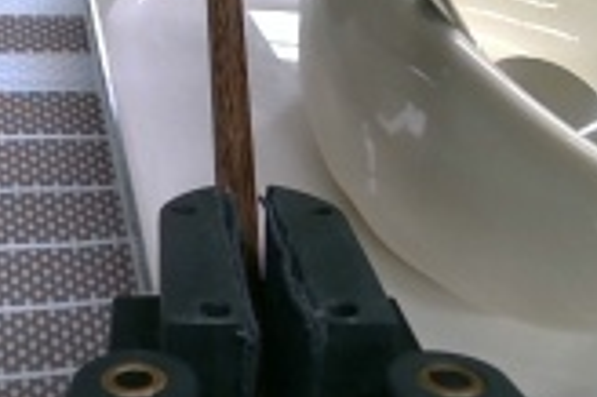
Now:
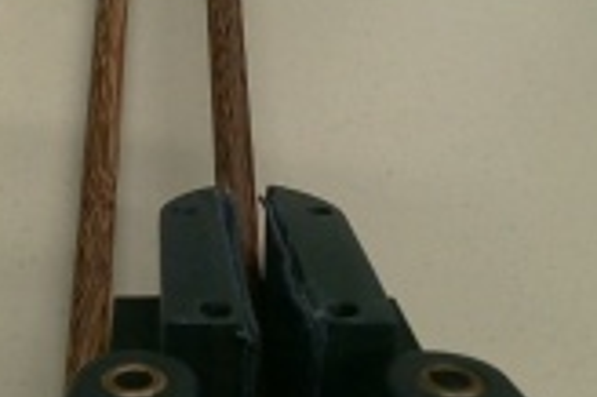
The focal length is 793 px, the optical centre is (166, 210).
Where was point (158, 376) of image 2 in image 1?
on the gripper
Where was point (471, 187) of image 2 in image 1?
out of view
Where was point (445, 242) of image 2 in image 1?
out of view
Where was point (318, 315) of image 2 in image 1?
on the gripper
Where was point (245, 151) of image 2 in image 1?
on the gripper
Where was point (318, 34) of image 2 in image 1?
out of view
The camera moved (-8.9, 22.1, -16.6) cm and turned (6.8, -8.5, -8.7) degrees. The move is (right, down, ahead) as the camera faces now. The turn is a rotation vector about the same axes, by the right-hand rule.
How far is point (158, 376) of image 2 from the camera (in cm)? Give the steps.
In image 1: it moves with the camera, so can't triangulate
Estimated depth ~ 7.0 cm
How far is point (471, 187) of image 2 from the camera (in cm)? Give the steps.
In image 1: out of view, so can't triangulate
Estimated depth ~ 15.8 cm
